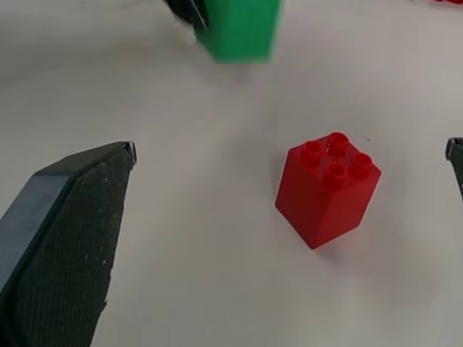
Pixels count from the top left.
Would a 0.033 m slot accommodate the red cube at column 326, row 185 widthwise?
No
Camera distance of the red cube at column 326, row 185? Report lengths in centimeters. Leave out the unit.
19.5
